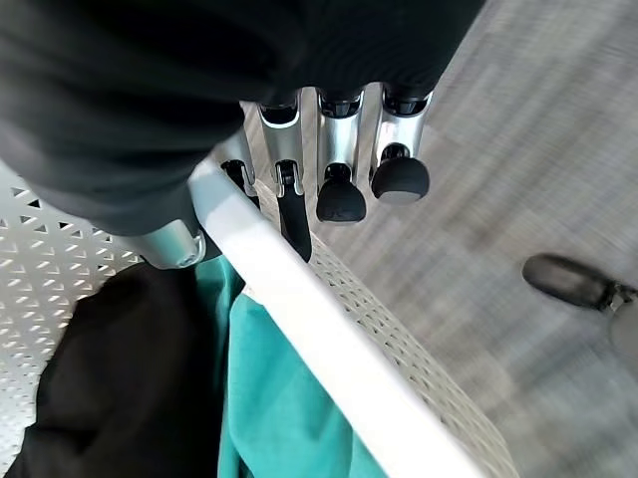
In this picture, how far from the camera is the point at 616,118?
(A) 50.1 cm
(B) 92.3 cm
(A) 50.1 cm

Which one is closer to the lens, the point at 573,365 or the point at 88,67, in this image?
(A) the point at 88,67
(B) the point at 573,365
(A) the point at 88,67

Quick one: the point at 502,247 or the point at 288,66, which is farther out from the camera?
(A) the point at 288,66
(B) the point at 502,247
(B) the point at 502,247

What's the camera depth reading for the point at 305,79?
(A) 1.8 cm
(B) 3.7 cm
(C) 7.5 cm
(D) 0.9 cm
(C) 7.5 cm

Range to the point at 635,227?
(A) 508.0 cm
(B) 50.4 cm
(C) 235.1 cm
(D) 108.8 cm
(B) 50.4 cm

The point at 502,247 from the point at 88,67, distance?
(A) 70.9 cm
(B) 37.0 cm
(A) 70.9 cm

